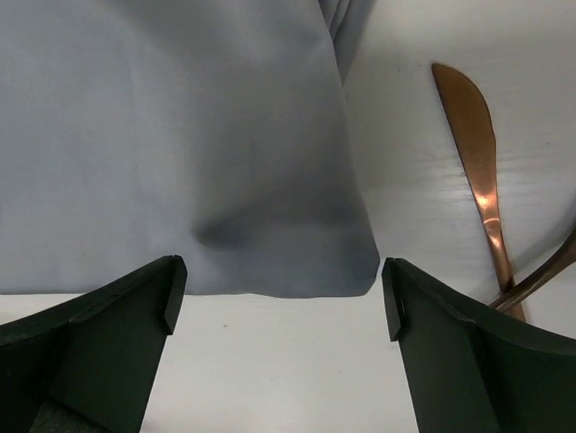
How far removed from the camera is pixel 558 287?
0.18 m

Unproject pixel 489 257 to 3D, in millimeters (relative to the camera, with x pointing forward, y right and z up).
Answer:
(180, 95, -19)

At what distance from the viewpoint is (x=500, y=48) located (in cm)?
13.7

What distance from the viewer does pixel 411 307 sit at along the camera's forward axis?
124mm

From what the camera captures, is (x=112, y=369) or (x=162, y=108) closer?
(x=112, y=369)

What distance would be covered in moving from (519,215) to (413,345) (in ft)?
0.29

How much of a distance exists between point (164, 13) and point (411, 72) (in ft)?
0.32

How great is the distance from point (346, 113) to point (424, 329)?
9.0 cm

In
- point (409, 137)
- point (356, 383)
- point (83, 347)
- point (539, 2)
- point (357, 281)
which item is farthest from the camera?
point (356, 383)

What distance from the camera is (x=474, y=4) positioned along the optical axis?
0.13 m

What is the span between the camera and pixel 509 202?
0.17 meters

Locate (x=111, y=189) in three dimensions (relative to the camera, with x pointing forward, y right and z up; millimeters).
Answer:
(201, -90, 14)

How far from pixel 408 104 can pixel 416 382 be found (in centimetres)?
10.1

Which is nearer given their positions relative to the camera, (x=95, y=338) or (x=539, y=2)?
(x=95, y=338)

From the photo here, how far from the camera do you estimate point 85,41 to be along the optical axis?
0.535 ft

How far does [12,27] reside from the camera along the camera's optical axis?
6.53 inches

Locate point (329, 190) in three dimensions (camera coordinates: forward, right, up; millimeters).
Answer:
(175, 19, 12)

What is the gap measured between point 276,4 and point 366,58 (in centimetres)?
3.9

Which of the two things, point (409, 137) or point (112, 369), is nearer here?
point (112, 369)

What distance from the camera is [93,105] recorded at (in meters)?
0.18

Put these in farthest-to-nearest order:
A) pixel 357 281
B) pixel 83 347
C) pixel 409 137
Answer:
pixel 357 281
pixel 409 137
pixel 83 347

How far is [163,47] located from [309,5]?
61mm

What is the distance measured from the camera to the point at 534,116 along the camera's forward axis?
14.6 cm
